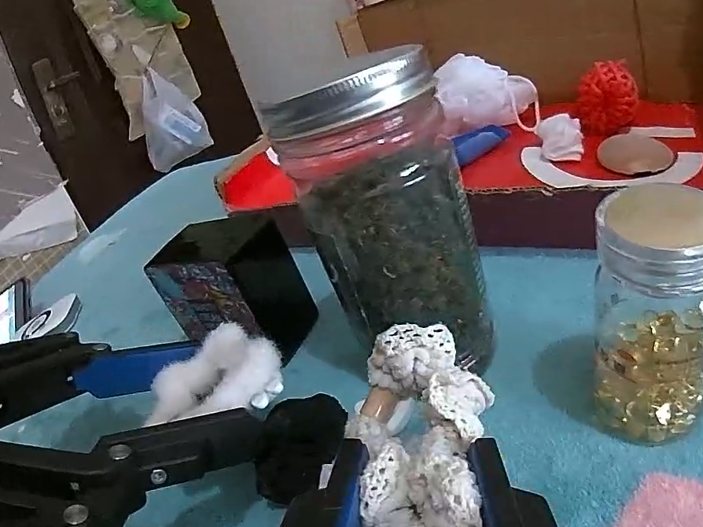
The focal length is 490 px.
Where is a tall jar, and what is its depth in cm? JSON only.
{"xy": [363, 149], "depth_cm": 13.2}
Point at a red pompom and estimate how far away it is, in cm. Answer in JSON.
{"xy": [608, 96], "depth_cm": 31.8}
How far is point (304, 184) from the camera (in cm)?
14.4
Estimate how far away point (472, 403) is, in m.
0.13
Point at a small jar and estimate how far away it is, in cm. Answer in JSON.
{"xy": [664, 238], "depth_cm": 10.9}
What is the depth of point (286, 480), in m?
0.16
